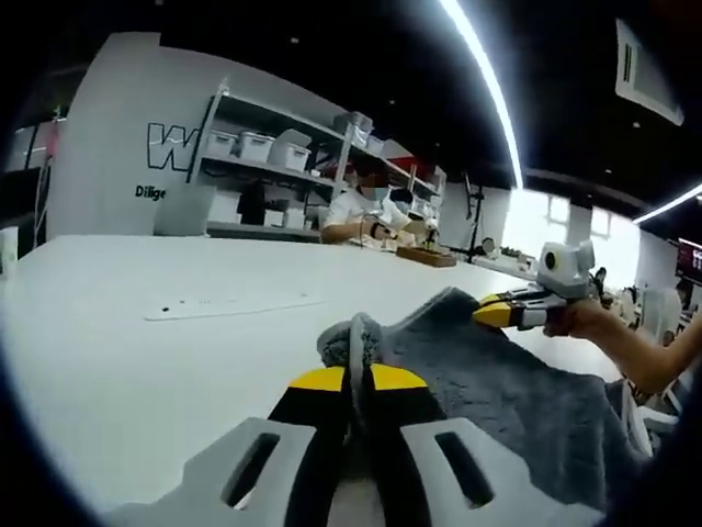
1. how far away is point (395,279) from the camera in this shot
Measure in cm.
approx. 65 cm
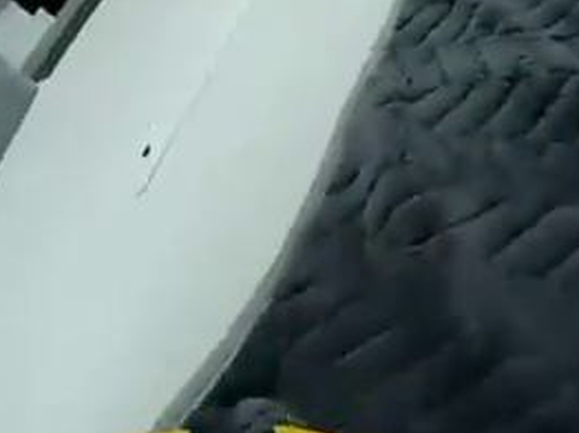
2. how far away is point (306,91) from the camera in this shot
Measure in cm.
approx. 23 cm
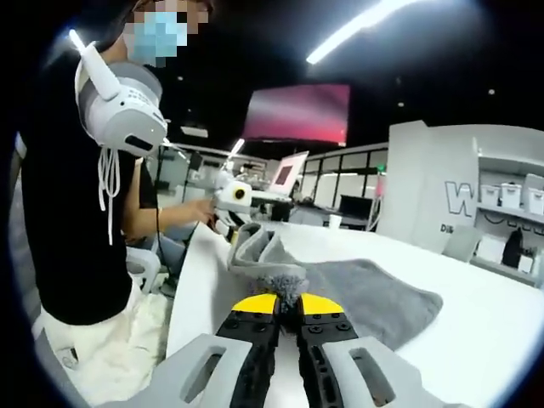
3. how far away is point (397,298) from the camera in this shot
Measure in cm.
approx. 22 cm
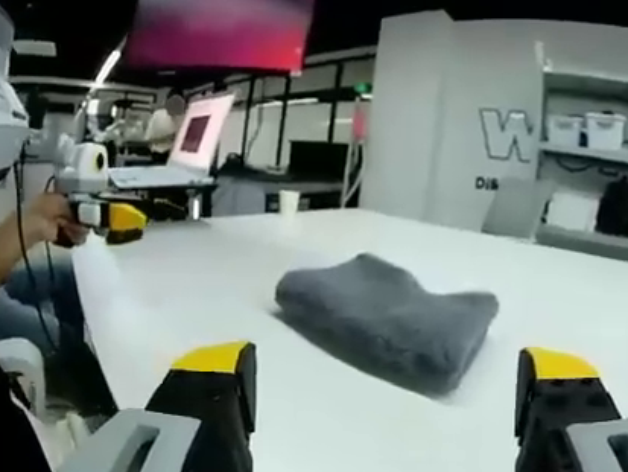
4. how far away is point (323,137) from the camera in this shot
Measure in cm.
approx. 428 cm
